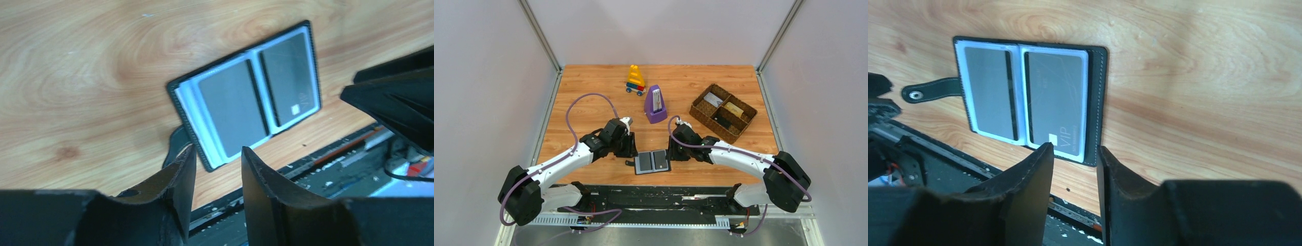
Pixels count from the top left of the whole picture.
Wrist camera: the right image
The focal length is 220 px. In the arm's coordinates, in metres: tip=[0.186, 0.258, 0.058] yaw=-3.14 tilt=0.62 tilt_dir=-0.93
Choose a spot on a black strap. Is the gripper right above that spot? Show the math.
Black strap: pixel (932, 91)
Where the gripper would land: (1093, 127)
Offset right in the image ~ -0.170 m
Offset up in the image ~ 0.018 m
Image right, in the arm's axes = (cos(yaw), sin(yaw)) = (cos(-3.14), sin(-3.14)) = (-1.000, -0.002)
Image up, in the arm's axes = (-sin(yaw), cos(yaw)) = (0.002, -1.000)
Move = offset right * image right + offset up * image up = -0.170 * (-1.000, -0.002) + 0.018 * (0.002, -1.000) = (0.170, -0.018) m
Target = tip + move = (0.186, 0.258) + (0.170, -0.018) = (0.356, 0.240) m
Length of the move = sqrt(0.170**2 + (-0.018)**2) = 0.171 m
Lined up (within 0.02 m)? 0.171 >= 0.02, so no
